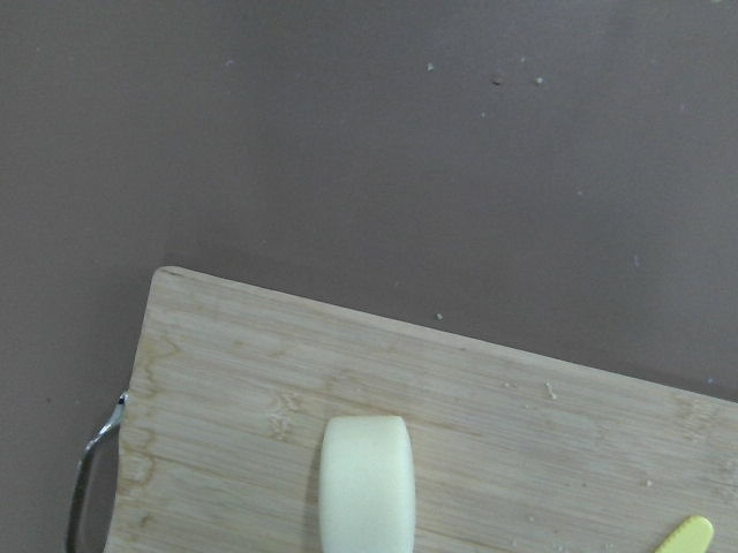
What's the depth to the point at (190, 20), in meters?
Looks like 0.255 m.

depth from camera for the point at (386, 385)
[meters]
0.236 m, roughly.

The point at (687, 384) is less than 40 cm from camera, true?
Yep.

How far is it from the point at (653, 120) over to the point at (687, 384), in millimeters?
My estimate is 123 mm.

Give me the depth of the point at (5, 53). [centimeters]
26.1 cm, roughly.

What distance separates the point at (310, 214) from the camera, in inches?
Roughly 10.0 in.

